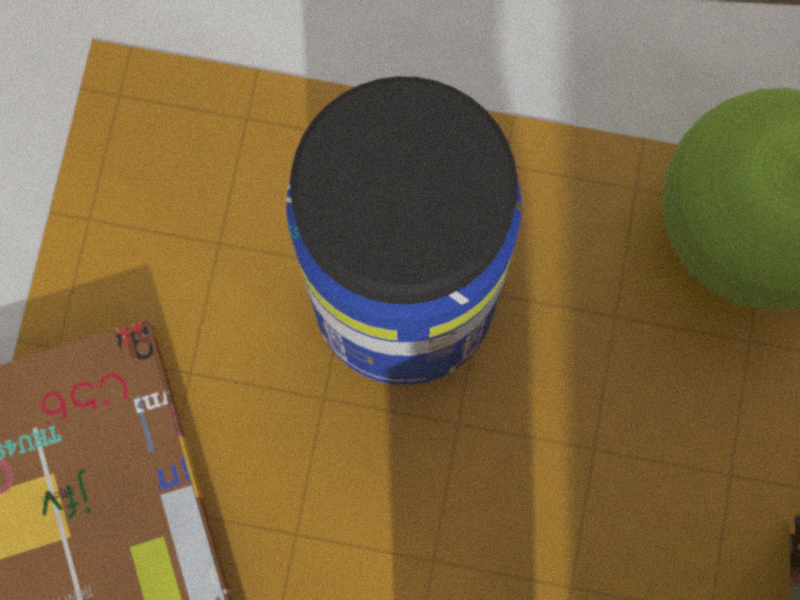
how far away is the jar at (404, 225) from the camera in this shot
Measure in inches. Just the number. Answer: 13.4
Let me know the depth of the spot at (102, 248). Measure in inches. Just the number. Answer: 18.9
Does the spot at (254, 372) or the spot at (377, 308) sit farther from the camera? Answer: spot at (254, 372)
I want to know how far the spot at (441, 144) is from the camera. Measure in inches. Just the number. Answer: 13.6
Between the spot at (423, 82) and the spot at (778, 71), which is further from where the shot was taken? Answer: spot at (778, 71)
